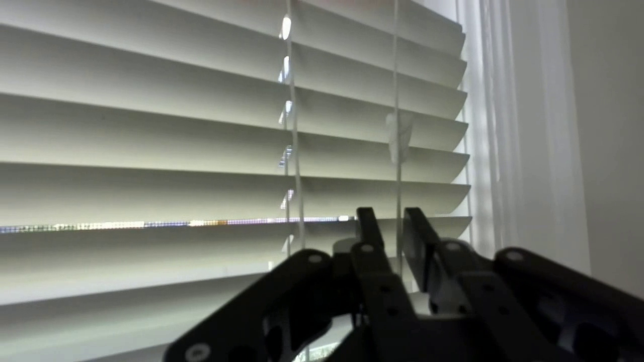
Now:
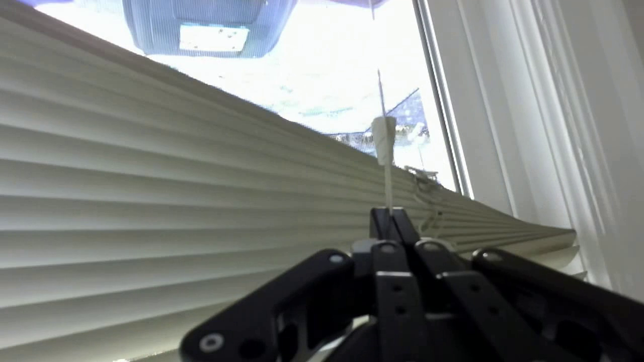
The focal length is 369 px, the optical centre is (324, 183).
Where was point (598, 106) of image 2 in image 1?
[519, 37]
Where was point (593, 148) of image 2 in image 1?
[506, 80]
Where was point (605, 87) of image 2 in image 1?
[528, 19]
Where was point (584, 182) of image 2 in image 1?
[488, 118]
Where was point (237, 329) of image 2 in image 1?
on the gripper
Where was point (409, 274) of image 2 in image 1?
on the gripper
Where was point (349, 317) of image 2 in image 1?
on the gripper
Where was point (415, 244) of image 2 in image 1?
on the gripper
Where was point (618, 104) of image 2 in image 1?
[538, 43]
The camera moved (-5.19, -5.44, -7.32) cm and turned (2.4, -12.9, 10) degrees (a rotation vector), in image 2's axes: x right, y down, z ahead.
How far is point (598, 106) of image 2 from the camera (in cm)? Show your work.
Same point in image 1: (519, 37)
Lens distortion: small
Corrected for the turn = (519, 37) rotated by (-2.4, 12.9, -10) degrees = (603, -10)
Shift in y = -10 − 106 = -116 px
Pixels from centre = -10 − 183 = -193 px
Depth = (focal length × move down − pixels from centre × move ahead) ÷ shift = (369 × (-5.44) − (-193) × (-7.32)) ÷ (-116) = (-2007.36 − 1412.76) ÷ (-116) = -3420.12 ÷ (-116) = 29.5 cm
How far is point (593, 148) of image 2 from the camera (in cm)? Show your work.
Same point in image 1: (506, 80)
Lens distortion: small
Corrected for the turn = (506, 80) rotated by (-2.4, 12.9, -10) degrees = (597, 41)
Shift in y = 41 − 148 = -107 px
Pixels from centre = 41 − 183 = -142 px
Depth = (focal length × move down − pixels from centre × move ahead) ÷ shift = (369 × (-5.44) − (-142) × (-7.32)) ÷ (-107) = (-2007.36 − 1039.44) ÷ (-107) = -3046.8 ÷ (-107) = 28.5 cm
